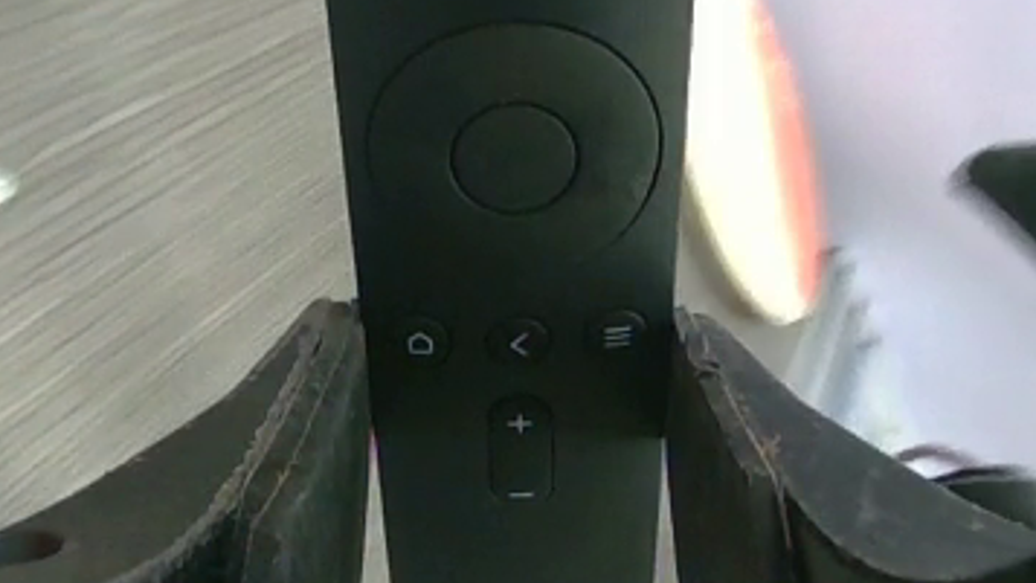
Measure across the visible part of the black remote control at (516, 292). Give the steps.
Real size: about 3.6 cm
Edge pixels: (361, 292), (671, 292)
Size in the image = 671 - 361 = 310 px
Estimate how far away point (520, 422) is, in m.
0.143
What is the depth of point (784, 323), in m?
0.651
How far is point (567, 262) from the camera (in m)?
0.131
